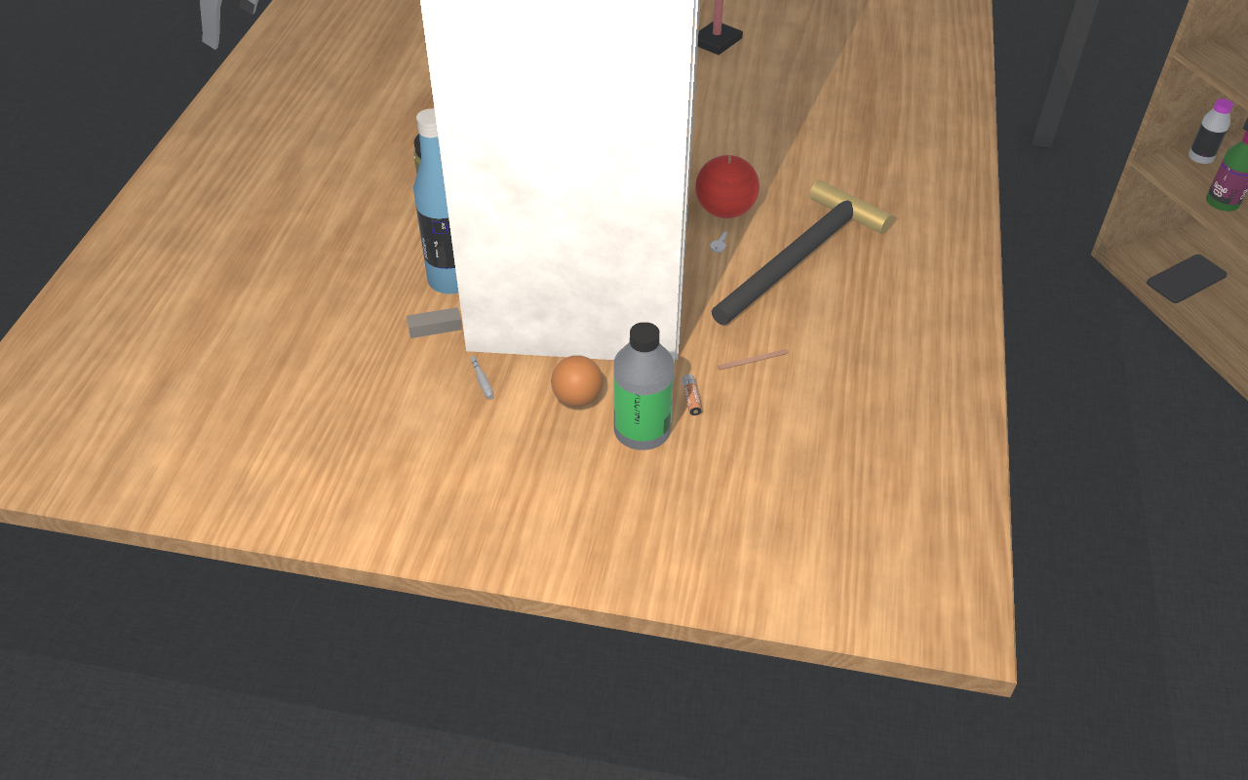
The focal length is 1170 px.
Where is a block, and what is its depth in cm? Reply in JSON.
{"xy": [434, 323], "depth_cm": 135.6}
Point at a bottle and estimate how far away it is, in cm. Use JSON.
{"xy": [643, 389], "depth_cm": 118.0}
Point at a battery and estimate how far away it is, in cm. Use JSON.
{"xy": [691, 395], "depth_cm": 128.5}
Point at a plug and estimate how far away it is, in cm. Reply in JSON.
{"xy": [483, 379], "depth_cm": 130.4}
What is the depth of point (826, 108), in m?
1.69
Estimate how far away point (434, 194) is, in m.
1.31
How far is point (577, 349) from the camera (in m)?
1.33
